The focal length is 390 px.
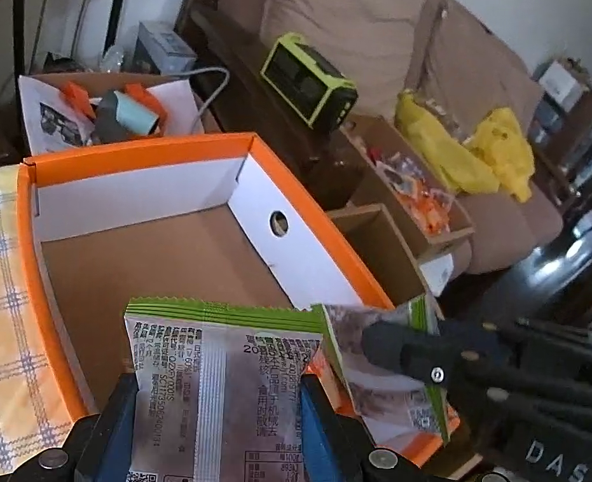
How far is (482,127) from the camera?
4.521 ft

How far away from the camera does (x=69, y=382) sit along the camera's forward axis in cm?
12.8

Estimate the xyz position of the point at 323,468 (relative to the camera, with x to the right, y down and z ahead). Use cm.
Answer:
(0.9, 5.3, 8.2)

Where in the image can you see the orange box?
(42, 281)

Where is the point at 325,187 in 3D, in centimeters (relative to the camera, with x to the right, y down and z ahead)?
(4.2, -7.4, 54.3)

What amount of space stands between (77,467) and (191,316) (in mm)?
62

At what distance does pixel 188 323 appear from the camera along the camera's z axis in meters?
0.114

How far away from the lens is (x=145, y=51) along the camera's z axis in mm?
859

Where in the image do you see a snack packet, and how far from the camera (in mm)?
(220,415), 100 mm

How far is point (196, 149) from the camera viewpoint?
10.38 inches

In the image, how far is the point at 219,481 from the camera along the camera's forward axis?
9.1 cm

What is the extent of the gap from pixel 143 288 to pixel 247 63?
1.754 feet

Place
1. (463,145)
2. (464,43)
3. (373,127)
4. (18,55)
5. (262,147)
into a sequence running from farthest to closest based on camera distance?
(464,43), (463,145), (373,127), (18,55), (262,147)

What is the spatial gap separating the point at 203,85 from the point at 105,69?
0.211 metres

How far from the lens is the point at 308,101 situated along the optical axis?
54.5 centimetres

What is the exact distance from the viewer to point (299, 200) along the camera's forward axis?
0.276m

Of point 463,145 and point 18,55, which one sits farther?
point 463,145

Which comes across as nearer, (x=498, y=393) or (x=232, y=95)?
(x=498, y=393)

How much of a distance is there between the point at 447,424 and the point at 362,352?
0.164 ft
